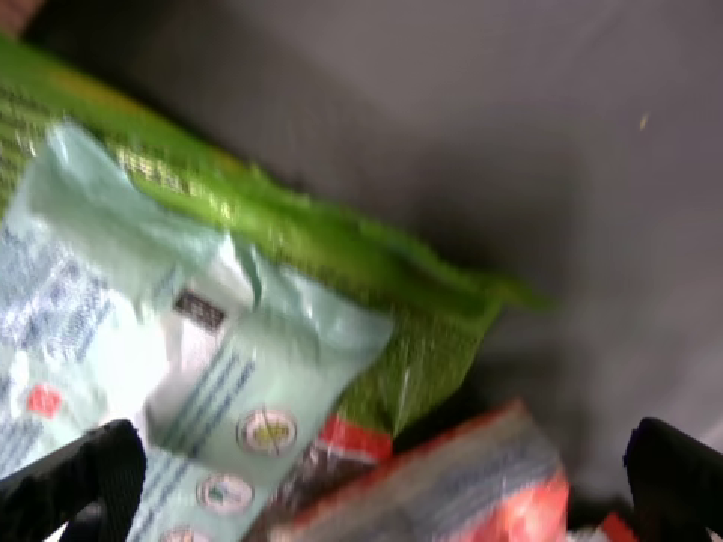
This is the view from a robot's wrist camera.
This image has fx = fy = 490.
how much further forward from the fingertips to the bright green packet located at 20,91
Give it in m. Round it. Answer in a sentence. The forward offset of the bright green packet located at 20,91 from the gripper's fingertips along the tool axis is 0.03 m.
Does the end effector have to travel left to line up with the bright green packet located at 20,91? yep
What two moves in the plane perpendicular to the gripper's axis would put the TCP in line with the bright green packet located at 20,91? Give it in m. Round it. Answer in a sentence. In the end effector's frame, pointing the fingers straight at the bright green packet located at 20,91 calls for a shift of 0.07 m left and 0.06 m up.
